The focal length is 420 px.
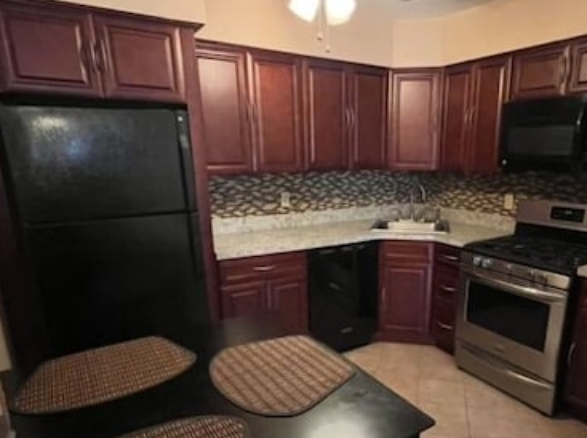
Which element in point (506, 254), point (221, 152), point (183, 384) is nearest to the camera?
point (183, 384)

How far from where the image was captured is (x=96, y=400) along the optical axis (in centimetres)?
108

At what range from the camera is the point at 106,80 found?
89.4 inches

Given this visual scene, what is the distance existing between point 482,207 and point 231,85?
2067 millimetres

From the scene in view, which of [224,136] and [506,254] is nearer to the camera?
[506,254]

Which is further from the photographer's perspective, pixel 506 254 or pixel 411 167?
pixel 411 167

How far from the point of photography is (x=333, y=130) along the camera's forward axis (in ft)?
10.3

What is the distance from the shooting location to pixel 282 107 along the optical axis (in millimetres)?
2990

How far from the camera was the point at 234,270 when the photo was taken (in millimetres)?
2688

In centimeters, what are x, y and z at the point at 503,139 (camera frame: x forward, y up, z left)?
(267, 52, -140)

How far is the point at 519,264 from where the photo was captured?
223 centimetres

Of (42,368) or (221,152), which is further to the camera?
(221,152)

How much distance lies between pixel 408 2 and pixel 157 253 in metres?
2.29

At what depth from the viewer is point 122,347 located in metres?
1.38

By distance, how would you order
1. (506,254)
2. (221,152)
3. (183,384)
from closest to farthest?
1. (183,384)
2. (506,254)
3. (221,152)

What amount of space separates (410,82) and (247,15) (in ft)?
4.14

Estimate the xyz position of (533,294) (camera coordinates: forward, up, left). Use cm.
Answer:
(214, -43, -136)

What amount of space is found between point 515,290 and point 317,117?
1787 mm

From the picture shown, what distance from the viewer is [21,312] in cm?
213

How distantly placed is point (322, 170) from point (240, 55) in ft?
2.94

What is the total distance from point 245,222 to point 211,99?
0.89m

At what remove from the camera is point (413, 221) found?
3455 mm

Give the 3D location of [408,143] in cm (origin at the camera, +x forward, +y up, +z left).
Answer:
(330, 59, -93)
